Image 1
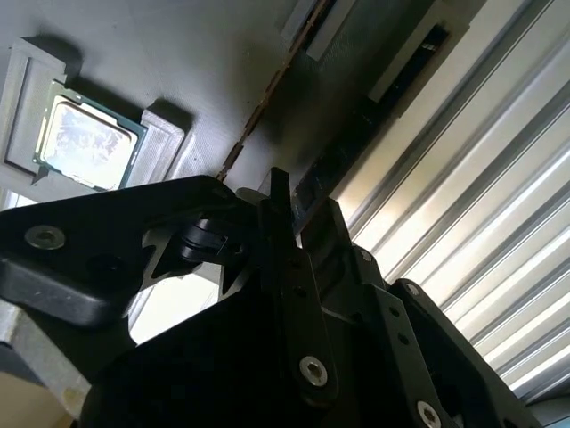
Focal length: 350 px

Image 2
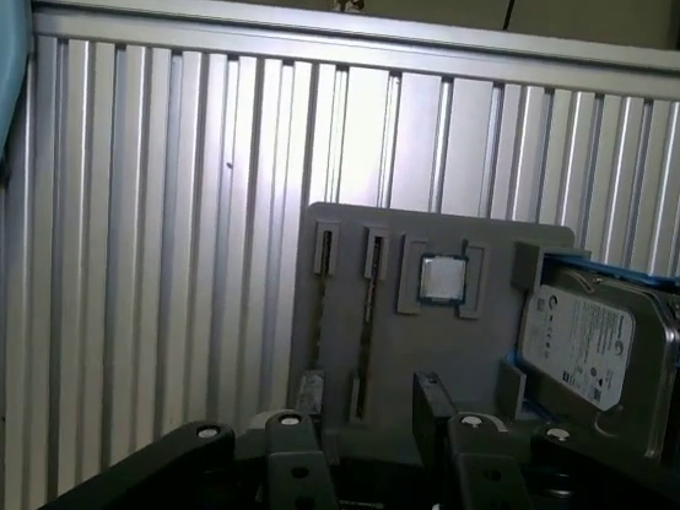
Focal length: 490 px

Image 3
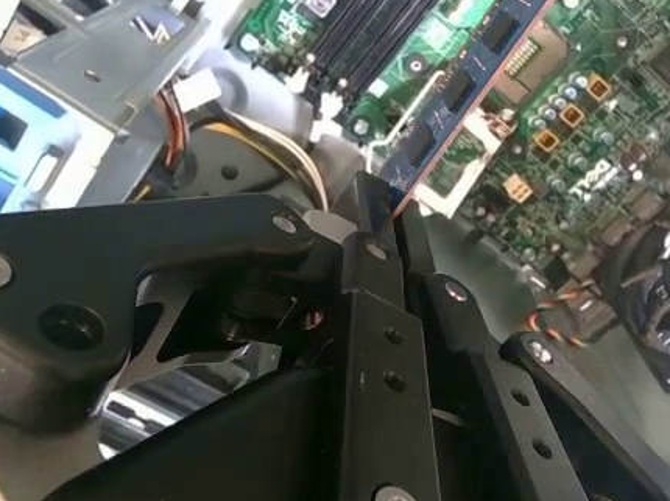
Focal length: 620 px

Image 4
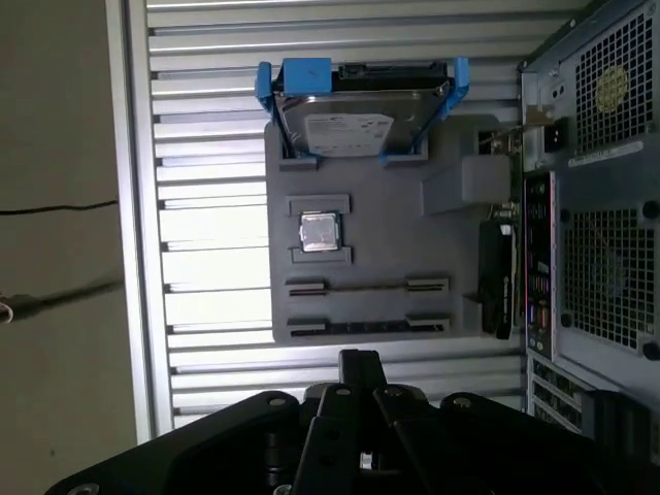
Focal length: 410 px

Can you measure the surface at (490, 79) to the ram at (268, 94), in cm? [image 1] Roughly 9.5 centimetres.
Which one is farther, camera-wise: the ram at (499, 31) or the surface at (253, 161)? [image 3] The surface at (253, 161).
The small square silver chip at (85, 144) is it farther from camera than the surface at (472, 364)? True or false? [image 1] True.
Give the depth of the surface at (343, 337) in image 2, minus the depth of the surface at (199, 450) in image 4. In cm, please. 27.9 centimetres.
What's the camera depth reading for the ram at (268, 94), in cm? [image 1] Roughly 14.2 centimetres.
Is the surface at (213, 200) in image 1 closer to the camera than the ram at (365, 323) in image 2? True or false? True.
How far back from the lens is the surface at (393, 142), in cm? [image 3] Roughly 32.2 centimetres.
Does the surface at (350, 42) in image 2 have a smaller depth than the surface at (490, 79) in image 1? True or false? False.
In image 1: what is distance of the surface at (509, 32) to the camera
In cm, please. Roughly 14.0 centimetres.
